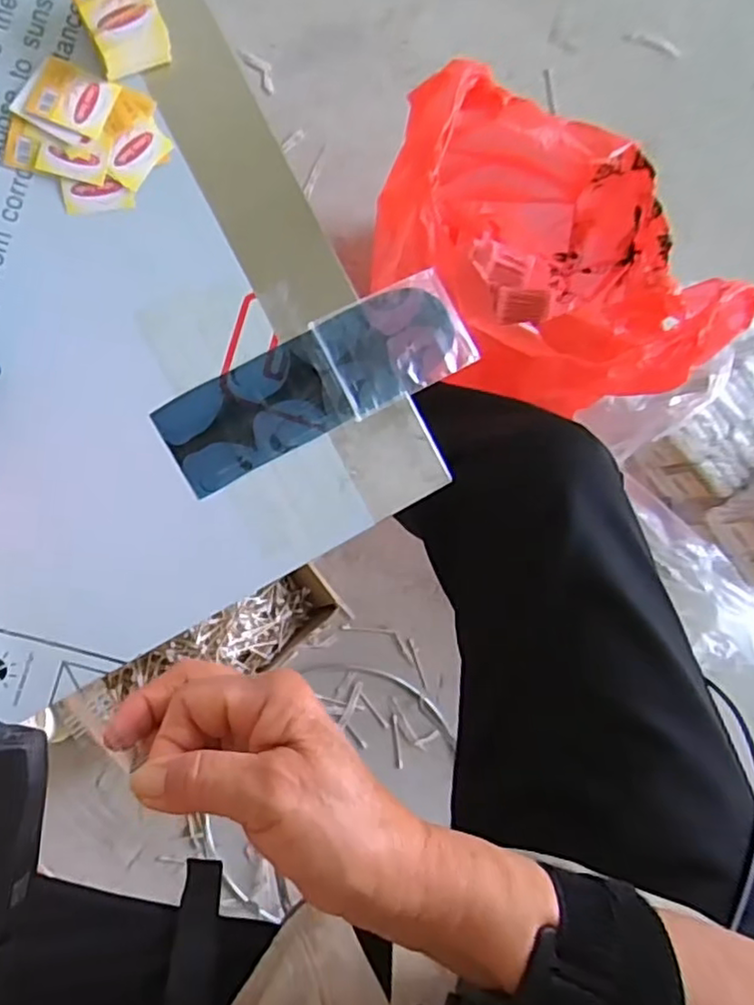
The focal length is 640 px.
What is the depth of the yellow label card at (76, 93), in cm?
37.5
